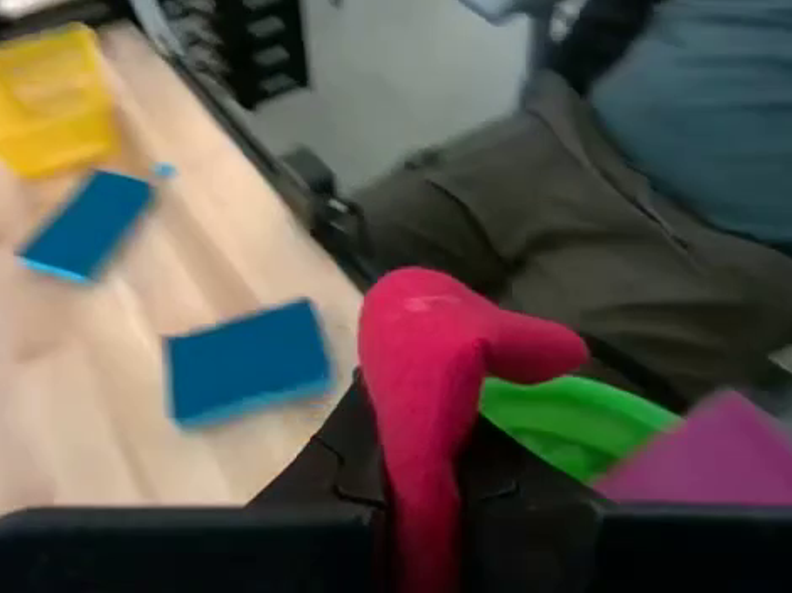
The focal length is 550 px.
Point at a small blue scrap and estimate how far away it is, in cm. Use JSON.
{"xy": [248, 364], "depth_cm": 35.0}
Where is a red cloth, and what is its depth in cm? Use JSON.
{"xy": [499, 346], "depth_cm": 7.9}
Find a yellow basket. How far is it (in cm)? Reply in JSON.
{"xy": [39, 93], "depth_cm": 55.9}
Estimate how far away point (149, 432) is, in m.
0.343
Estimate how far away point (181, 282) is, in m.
0.412
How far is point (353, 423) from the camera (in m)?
0.080
